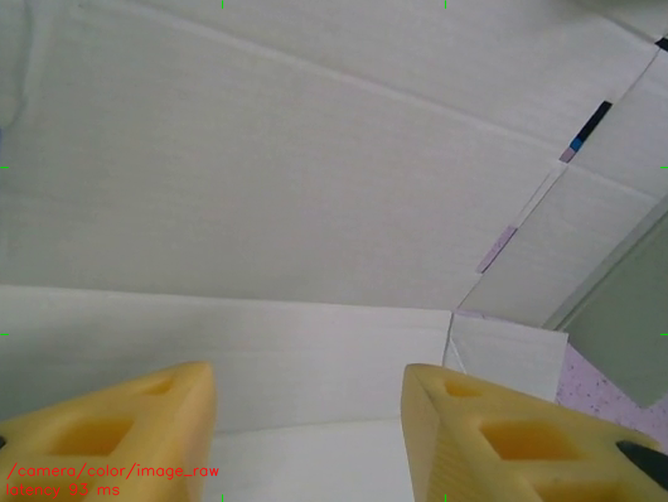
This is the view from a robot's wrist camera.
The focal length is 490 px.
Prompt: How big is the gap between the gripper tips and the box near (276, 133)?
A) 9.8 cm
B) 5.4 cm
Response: B

